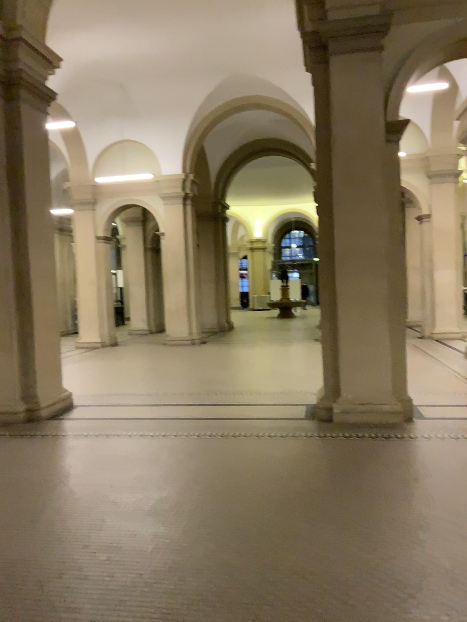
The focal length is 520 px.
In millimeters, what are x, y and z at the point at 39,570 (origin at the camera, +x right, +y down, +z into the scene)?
(-1046, 1443, 2801)

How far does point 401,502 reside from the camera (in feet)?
11.5

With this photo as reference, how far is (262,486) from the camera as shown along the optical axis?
388 centimetres

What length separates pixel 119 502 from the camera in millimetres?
3648

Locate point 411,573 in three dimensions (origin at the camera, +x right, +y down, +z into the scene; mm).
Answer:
(914, 1380, 2654)

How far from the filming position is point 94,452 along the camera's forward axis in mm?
4773

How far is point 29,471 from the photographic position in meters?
4.36

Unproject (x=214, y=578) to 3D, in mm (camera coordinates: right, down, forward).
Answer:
(-95, 1411, 2666)

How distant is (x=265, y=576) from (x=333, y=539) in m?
0.55

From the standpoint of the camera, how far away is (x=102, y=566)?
2822 mm

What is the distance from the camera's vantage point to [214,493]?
3764 mm

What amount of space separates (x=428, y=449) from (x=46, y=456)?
3.43 metres

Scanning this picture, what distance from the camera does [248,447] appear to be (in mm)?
4820

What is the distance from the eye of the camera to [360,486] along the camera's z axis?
3830 millimetres
